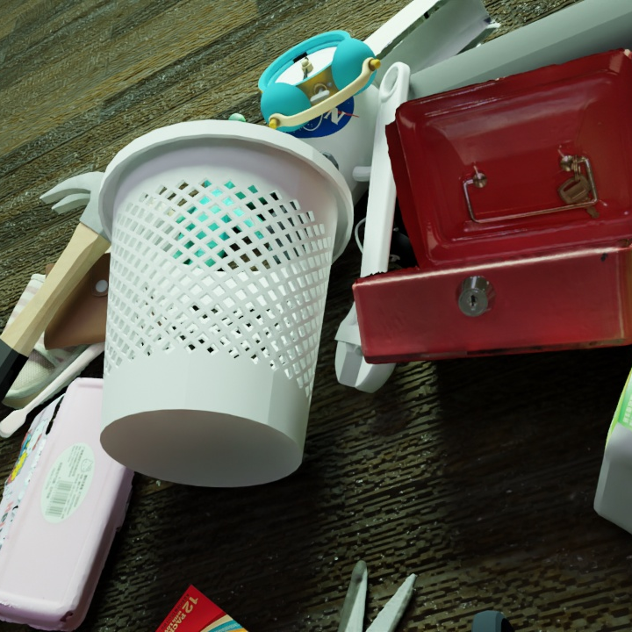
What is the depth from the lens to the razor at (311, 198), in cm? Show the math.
Edges: (271, 148), (342, 249)
Physical size parallel to the image plane: about 10.0 cm
Apparent size = sqrt((342 - 271)^2 + (249 - 148)^2) = 123 px
Focal length: about 810 px
Depth = focal length * physical size / apparent size = 810 * 10.0 / 123 = 65.9 cm
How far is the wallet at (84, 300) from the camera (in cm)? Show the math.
Edges: (104, 254), (98, 343)
Physical size parallel to the image plane: about 8.2 cm
Apparent size = sqrt((104 - 98)^2 + (343 - 254)^2) = 89 px
Depth = focal length * physical size / apparent size = 810 * 8.2 / 89 = 74.6 cm
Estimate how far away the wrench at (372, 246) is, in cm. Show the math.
Edges: (386, 70), (370, 391)
Physical size parallel to the image plane: about 24.1 cm
Apparent size = sqrt((386 - 370)^2 + (391 - 70)^2) = 321 px
Depth = focal length * physical size / apparent size = 810 * 24.1 / 321 = 60.8 cm
